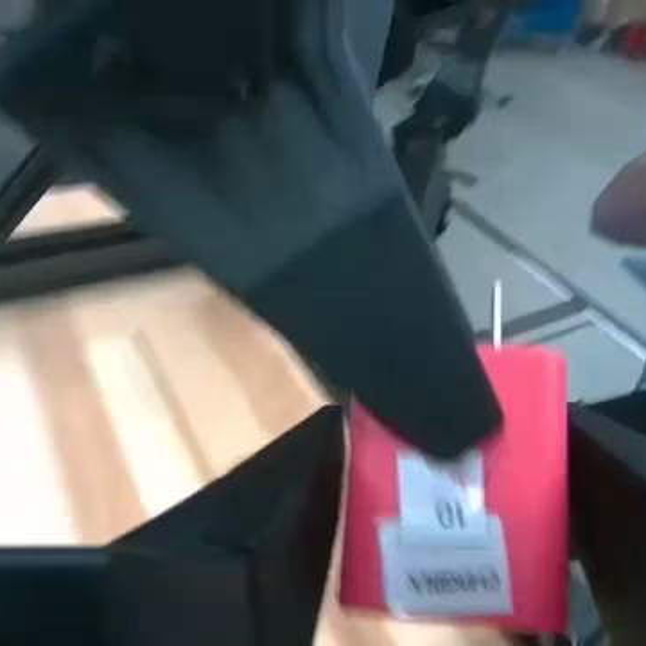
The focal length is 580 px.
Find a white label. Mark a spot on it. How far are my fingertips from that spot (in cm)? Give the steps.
Where the fingertips would meet: at (456, 430), depth ≈ 11.0 cm
White label: at (444, 582), depth ≈ 8.2 cm
Ahead = object depth - fingertip depth = 8.2 - 11.0 = -2.8 cm
Right of the fingertips ≈ -0.4 cm
Down from the fingertips ≈ 1.7 cm
Straight-line distance = √(ahead² + right² + down²) = √((-2.8)² + (-0.4)² + 1.7²) = 3.3 cm
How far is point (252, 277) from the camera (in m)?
0.090
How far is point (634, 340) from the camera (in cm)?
207.1
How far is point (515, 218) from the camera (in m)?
2.720
